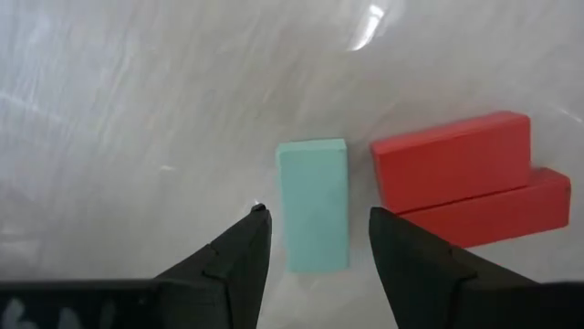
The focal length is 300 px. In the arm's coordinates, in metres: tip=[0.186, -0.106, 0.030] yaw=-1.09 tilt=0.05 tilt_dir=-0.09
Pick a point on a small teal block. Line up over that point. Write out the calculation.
Small teal block: at (311, 160)
Where the gripper would land: (316, 196)
Offset right in the picture: about -0.002 m
Offset up in the picture: about 0.016 m
Picture right, in the arm's axes = (cos(yaw), sin(yaw)) = (cos(-1.09), sin(-1.09)) = (0.462, -0.887)
Picture up, in the arm's axes = (-sin(yaw), cos(yaw)) = (0.887, 0.462)
Move = offset right * picture right + offset up * picture up = -0.002 * (0.462, -0.887) + 0.016 * (0.887, 0.462) = (0.013, 0.009) m
Goal = tip + move = (0.186, -0.106) + (0.013, 0.009) = (0.199, -0.097) m
Distance to move = sqrt(0.013^2 + 0.009^2) = 0.016 m
Lined up before the move (within 0.02 m)? 0.016 < 0.02, so yes
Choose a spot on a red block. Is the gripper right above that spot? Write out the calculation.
Red block: at (447, 164)
Where the gripper would land: (316, 196)
Offset right in the picture: about 0.056 m
Offset up in the picture: about 0.014 m
Picture right, in the arm's axes = (cos(yaw), sin(yaw)) = (cos(-1.09), sin(-1.09)) = (0.462, -0.887)
Picture up, in the arm's axes = (-sin(yaw), cos(yaw)) = (0.887, 0.462)
Move = offset right * picture right + offset up * picture up = 0.056 * (0.462, -0.887) + 0.014 * (0.887, 0.462) = (0.038, -0.043) m
Goal = tip + move = (0.186, -0.106) + (0.038, -0.043) = (0.224, -0.149) m
Distance to move = sqrt(0.038^2 + (-0.043)^2) = 0.057 m
Lined up (within 0.02 m)? 0.057 >= 0.02, so no
